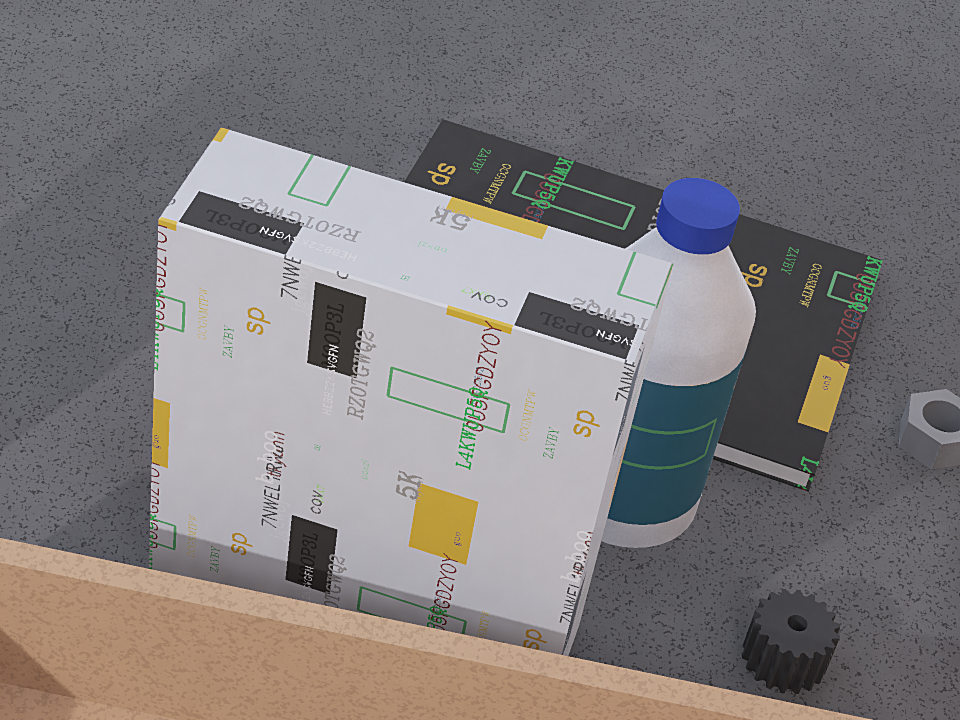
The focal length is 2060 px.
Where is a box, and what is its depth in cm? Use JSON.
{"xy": [389, 395], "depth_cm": 71.0}
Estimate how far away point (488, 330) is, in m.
0.68
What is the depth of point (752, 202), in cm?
105.7
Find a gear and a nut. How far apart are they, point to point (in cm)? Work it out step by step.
Gear: pixel (790, 641), depth ≈ 82.2 cm
Nut: pixel (927, 437), depth ≈ 92.8 cm
Gap across the image ≈ 11.0 cm
Depth gap = 92.8 - 82.2 = 10.6 cm
Total distance = sqrt(gap across the image^2 + depth gap^2) = sqrt(11.0^2 + 10.6^2) = 15.3 cm
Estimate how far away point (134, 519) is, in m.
0.85
